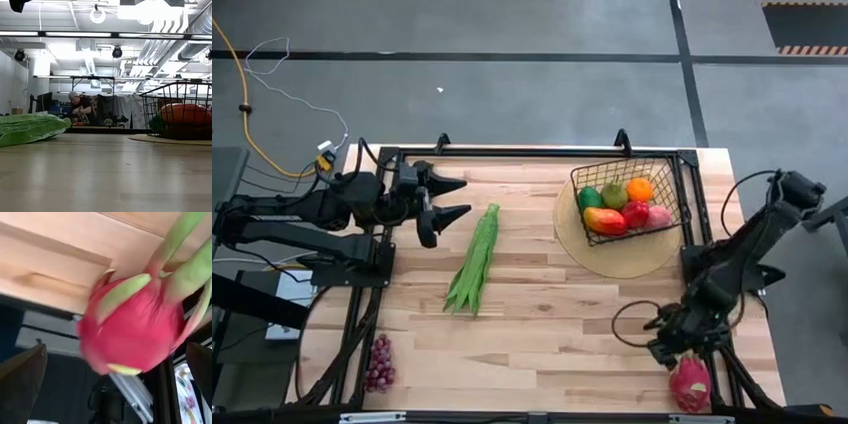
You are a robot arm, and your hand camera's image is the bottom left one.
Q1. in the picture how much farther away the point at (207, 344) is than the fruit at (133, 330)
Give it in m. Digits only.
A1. 0.113

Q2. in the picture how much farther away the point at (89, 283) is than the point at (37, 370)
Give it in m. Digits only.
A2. 0.115

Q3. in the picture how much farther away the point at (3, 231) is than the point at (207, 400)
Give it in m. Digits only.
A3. 0.074

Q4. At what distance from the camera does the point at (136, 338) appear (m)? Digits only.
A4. 0.160

